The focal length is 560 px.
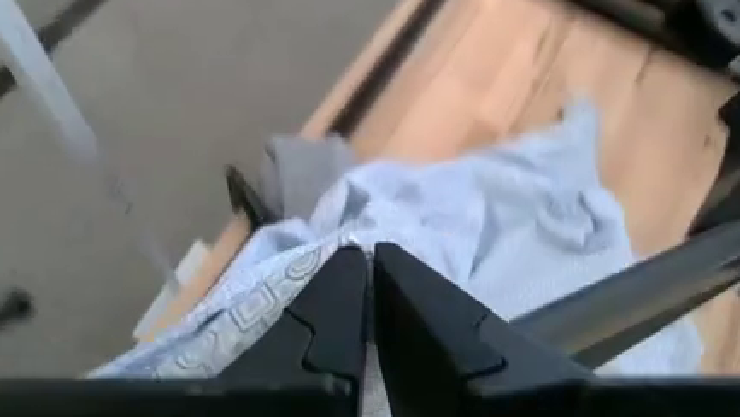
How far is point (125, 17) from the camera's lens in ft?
4.885

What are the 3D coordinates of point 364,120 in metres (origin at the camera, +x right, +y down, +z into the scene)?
(-0.006, -0.090, 0.563)

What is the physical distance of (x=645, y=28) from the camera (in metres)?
0.658

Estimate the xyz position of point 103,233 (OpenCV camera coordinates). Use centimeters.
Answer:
(-62.8, 5.9, 125.7)

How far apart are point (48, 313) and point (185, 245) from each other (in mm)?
327

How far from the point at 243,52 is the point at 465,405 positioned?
5.132 feet

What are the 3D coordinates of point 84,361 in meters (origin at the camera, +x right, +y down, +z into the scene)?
(-0.610, 0.327, 1.148)

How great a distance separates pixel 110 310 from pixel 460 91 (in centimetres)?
96.9

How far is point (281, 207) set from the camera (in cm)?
48.1

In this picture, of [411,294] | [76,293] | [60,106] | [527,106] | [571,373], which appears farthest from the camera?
[76,293]

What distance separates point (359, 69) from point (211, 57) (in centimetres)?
104.8

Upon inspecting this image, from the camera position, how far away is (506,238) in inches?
19.77

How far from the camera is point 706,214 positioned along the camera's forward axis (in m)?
0.198

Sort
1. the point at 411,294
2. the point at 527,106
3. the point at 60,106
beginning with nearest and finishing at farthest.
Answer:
the point at 411,294, the point at 60,106, the point at 527,106

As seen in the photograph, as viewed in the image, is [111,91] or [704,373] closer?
[704,373]

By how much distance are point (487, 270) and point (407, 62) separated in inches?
9.81

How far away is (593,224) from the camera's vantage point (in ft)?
1.720

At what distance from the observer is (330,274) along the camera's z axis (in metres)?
0.089

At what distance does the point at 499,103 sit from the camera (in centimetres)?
59.8

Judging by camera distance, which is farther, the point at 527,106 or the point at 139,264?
the point at 139,264

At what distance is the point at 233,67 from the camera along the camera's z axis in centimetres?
148.5

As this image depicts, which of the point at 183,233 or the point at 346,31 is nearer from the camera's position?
the point at 183,233

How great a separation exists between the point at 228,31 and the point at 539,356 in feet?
5.276
